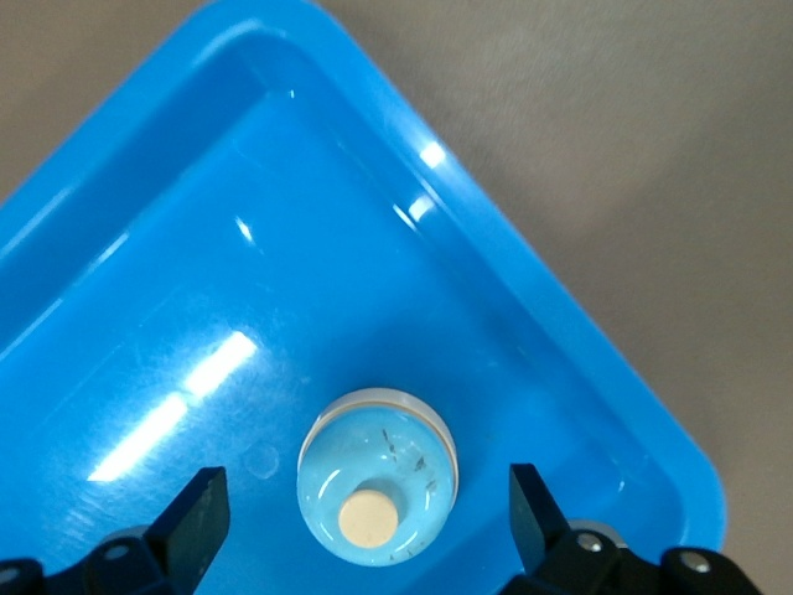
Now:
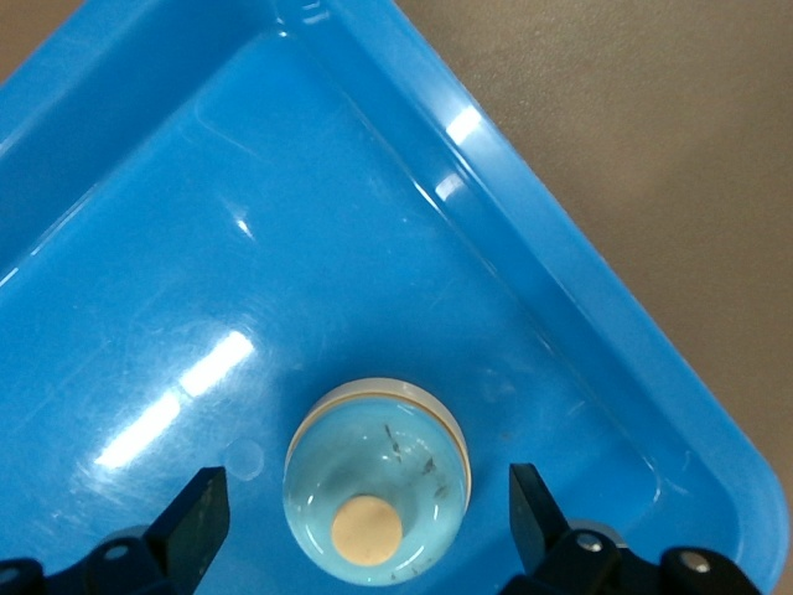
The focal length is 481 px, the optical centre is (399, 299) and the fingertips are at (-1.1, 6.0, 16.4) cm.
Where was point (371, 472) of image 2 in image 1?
[371, 469]
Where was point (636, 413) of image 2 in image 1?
[598, 416]
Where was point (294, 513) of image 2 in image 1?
[307, 506]
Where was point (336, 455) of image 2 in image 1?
[342, 455]
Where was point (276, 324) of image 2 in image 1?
[283, 335]
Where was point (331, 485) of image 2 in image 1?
[338, 480]
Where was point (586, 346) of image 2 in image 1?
[552, 359]
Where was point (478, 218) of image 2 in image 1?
[452, 242]
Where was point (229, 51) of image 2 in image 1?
[245, 108]
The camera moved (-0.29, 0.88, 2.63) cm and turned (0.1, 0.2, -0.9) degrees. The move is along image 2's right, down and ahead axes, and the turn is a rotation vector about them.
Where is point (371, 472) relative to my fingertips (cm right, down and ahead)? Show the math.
Match in image 1: (371, 469)
Lens distortion: small
Corrected for the turn = (371, 469) rotated by (-0.1, -0.2, 0.9) degrees = (367, 470)
Shift in x = 367 - 371 = -4 px, too small to triangulate
Depth ≈ 14.4 cm
Right of the camera = (x - centre x) · depth / focal length = (371 - 399) · 14.4 / 481 = -0.8 cm
Down from the camera = (y - centre y) · depth / focal length = (472 - 299) · 14.4 / 481 = 5.2 cm
From the fingertips = (right, down, depth) - fingertips = (-0.8, 5.2, 14.4) - (-1.1, 6.0, 16.4) = (0.3, -0.8, -2.0) cm
Between the fingers? yes
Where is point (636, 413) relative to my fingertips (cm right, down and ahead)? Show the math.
Match in image 1: (598, 416)
Lens distortion: small
Corrected for the turn = (598, 416) rotated by (-0.1, -0.2, 0.9) degrees = (594, 420)
Shift in x = 594 - 636 = -42 px
Pixels from centre = 594 - 399 = 195 px
Depth = (focal length · move right - pixels from centre · move ahead) / shift = (481 · (-0.29) - 195 · 2.63) / (-42) = (-139.49 - 512.85) / (-42) = -652.34 / (-42) = 15.5 cm
Right of the camera = (x - centre x) · depth / focal length = (636 - 399) · 15.5 / 481 = 7.6 cm
Down from the camera = (y - centre y) · depth / focal length = (413 - 299) · 15.5 / 481 = 3.7 cm
From the fingertips = (right, down, depth) - fingertips = (7.6, 3.7, 15.5) - (-1.1, 6.0, 16.4) = (8.7, -2.3, -0.9) cm
Between the fingers? no
